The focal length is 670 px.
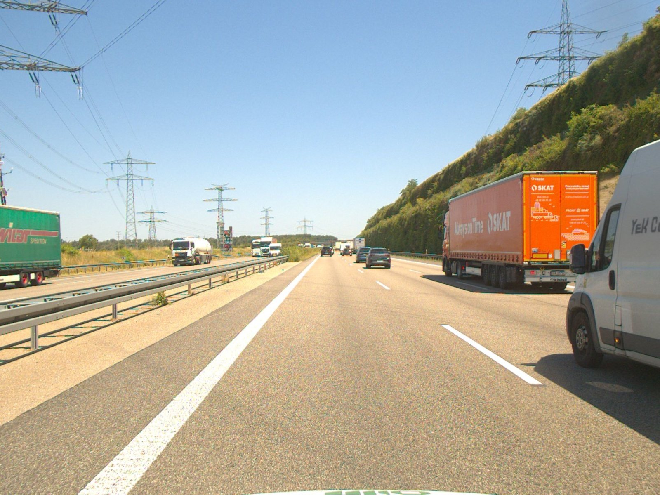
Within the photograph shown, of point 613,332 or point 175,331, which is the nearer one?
point 613,332

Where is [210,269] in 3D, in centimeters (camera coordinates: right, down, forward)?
(-496, 86, 2777)

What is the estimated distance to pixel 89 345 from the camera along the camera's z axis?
10582 millimetres

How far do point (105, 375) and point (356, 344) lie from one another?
4.06 metres

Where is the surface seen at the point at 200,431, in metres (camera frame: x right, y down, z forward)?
(-1.11, 1.50, 5.72)

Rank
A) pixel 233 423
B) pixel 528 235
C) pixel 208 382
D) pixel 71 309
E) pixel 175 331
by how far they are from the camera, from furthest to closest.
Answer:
pixel 528 235 > pixel 175 331 > pixel 71 309 > pixel 208 382 > pixel 233 423

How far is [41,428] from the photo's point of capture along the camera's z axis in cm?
565

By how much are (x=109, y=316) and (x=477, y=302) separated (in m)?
9.81

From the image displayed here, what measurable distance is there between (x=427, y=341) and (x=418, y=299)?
8.96 metres

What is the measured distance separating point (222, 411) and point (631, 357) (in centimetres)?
453

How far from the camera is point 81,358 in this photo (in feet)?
30.9

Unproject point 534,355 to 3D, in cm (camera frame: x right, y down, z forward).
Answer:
(296, 149, 961)

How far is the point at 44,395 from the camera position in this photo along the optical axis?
6976 mm

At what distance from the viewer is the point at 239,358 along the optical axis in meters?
9.28

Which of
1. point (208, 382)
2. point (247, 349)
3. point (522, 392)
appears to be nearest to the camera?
point (522, 392)

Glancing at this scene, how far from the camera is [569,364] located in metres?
8.79

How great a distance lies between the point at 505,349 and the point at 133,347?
5.68 m

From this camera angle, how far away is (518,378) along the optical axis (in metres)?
7.79

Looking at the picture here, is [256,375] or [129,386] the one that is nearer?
[129,386]

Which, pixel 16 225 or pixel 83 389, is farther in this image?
pixel 16 225

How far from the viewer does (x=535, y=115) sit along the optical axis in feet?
243

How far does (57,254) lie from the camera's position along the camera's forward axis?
3953cm

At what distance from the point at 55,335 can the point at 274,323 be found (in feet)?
13.3
